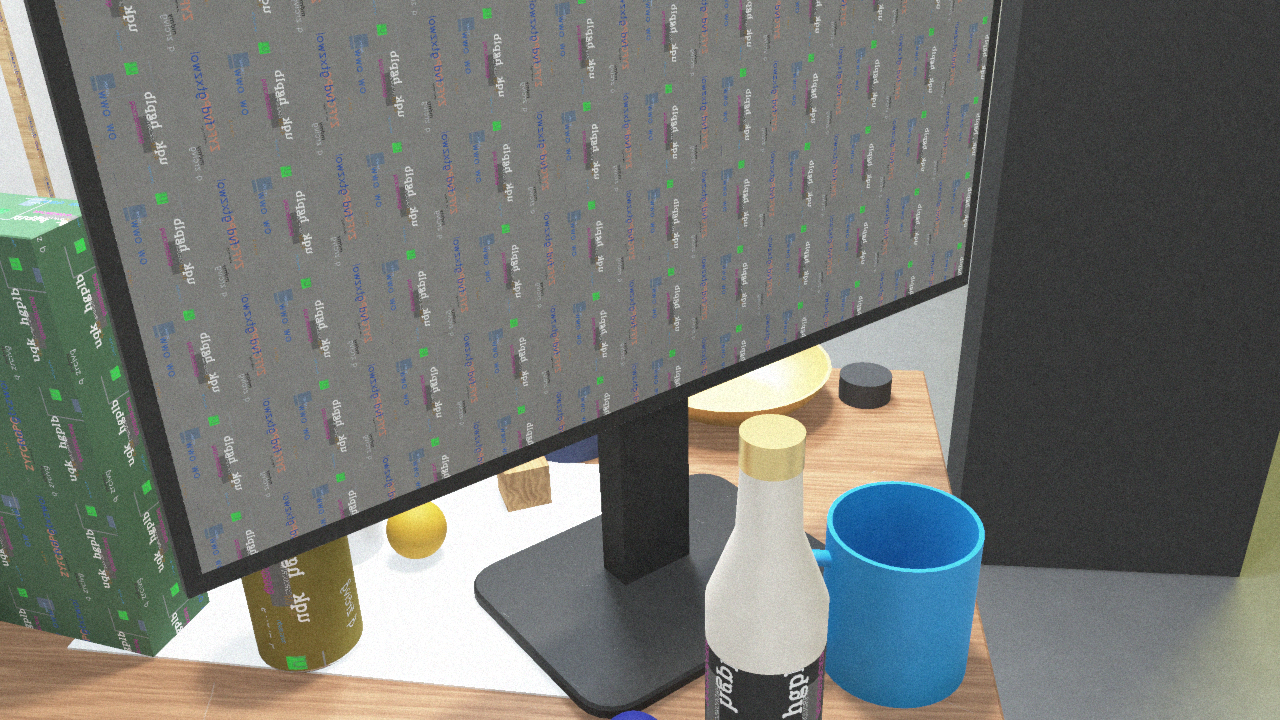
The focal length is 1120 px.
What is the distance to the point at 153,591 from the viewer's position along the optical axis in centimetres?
70.7

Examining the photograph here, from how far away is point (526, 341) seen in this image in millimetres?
614

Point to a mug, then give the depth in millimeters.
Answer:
[897, 610], 630 millimeters

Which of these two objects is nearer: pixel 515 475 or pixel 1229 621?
pixel 515 475

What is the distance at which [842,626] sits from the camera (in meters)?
0.660

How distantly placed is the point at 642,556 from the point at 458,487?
6.92 inches

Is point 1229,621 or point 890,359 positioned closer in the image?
point 1229,621

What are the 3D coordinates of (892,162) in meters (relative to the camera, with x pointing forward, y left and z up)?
(0.746, -0.168, 0.131)

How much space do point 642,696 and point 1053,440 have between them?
144.3 centimetres

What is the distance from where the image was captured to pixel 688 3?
598mm

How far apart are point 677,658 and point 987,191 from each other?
1.339m

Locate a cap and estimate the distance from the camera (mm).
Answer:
(865,385), 965 mm

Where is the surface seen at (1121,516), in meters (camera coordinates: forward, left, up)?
(1.973, -0.846, -0.275)

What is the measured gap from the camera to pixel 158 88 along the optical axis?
45.3 centimetres

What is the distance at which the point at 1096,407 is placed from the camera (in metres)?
1.881

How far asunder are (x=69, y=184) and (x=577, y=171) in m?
2.824

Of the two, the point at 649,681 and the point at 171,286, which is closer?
the point at 171,286

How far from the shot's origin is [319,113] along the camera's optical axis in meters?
0.497

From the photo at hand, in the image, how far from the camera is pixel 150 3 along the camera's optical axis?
0.440m
